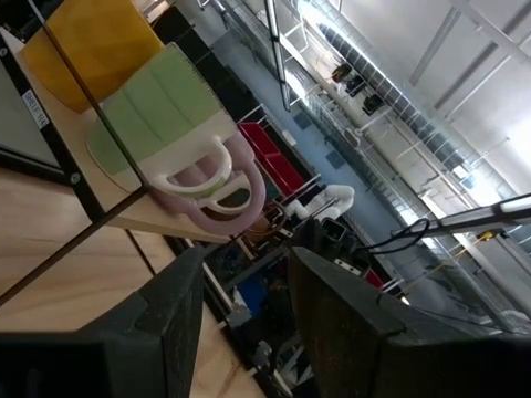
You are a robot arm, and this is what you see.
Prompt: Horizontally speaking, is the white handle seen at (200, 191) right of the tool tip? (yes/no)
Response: No

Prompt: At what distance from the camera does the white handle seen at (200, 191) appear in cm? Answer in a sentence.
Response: The photo places the white handle seen at (200, 191) at a depth of 27.1 cm.

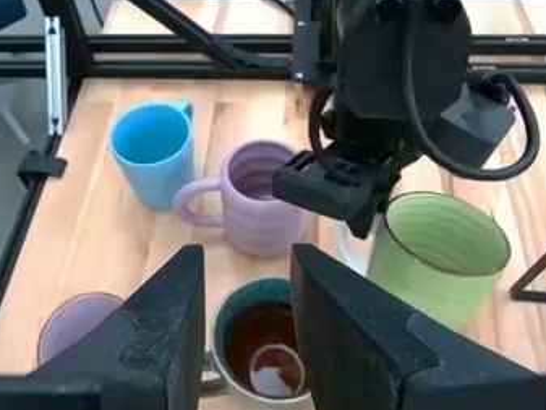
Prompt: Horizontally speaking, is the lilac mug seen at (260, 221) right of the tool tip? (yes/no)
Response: Yes

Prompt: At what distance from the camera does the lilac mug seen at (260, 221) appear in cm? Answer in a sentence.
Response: The photo places the lilac mug seen at (260, 221) at a depth of 50.1 cm.

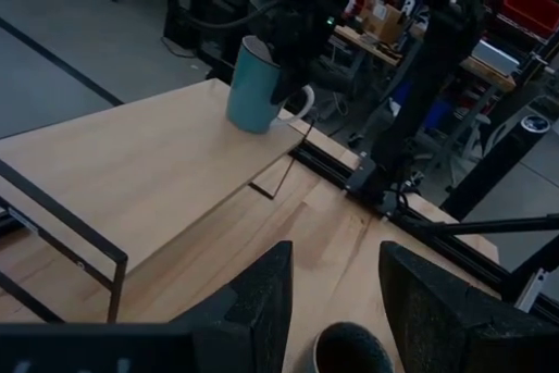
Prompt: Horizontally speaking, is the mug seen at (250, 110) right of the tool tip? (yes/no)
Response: No

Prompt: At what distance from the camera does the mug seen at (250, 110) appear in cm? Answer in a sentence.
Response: The photo places the mug seen at (250, 110) at a depth of 52.0 cm.

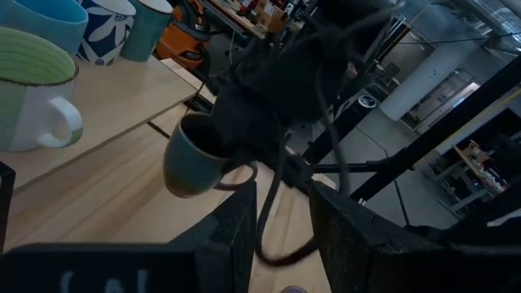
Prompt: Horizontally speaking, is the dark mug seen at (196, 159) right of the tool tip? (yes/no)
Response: No

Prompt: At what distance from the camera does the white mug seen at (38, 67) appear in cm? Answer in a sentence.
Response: The photo places the white mug seen at (38, 67) at a depth of 26.9 cm.

